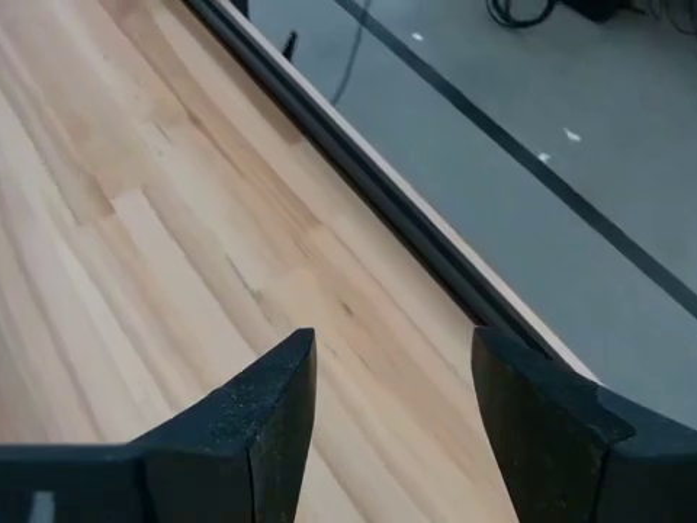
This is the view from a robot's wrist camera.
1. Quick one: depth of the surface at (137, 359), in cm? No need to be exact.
Depth: 29 cm.
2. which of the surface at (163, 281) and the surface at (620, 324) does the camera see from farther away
The surface at (620, 324) lies farther out.
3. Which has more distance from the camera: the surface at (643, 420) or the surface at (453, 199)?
The surface at (453, 199), by depth.
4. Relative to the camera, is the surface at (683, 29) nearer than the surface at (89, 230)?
No.
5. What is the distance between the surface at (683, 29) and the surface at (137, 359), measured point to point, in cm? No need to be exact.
Best guess: 274 cm.
